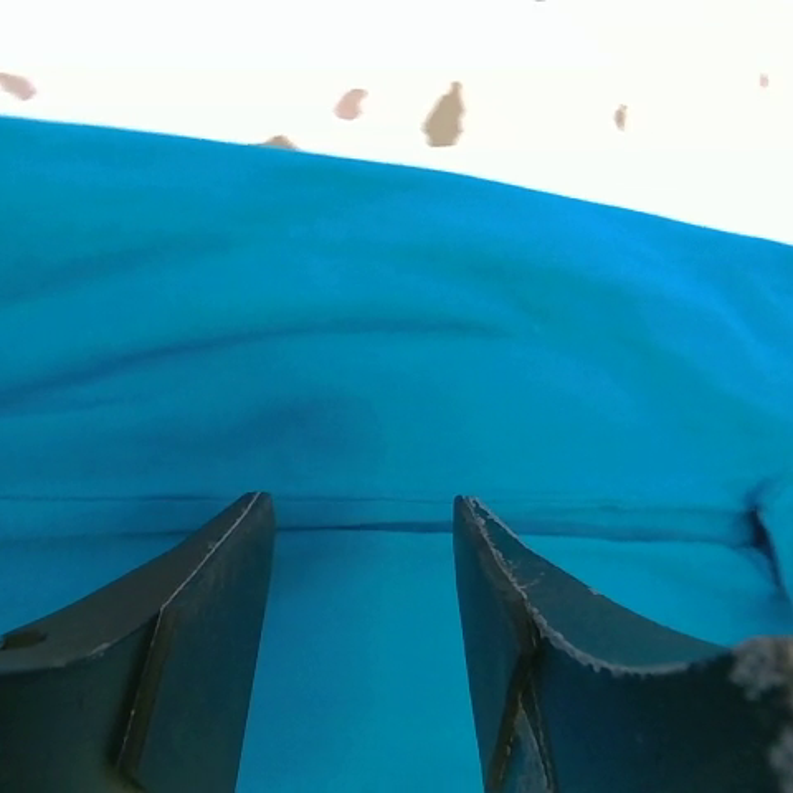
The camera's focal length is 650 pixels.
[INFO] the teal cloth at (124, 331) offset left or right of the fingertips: 6.0 centimetres to the left
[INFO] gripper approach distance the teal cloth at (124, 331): 4.0 centimetres
